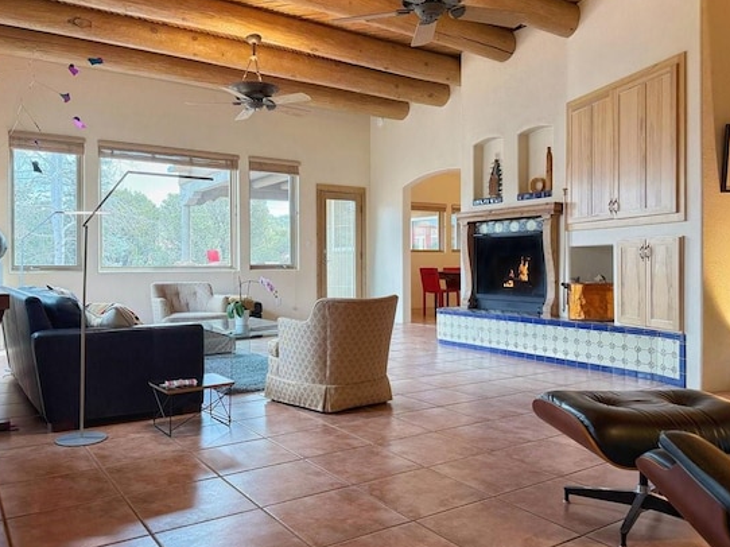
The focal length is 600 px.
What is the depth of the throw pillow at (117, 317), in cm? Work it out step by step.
Edges: (85, 316), (138, 316)
True size ≈ 35.3 cm
Size in pixels = 138 − 85 = 53 px
Depth = focal length × true size ÷ size in pixels = 600 × 35.3 ÷ 53 = 399.6 cm
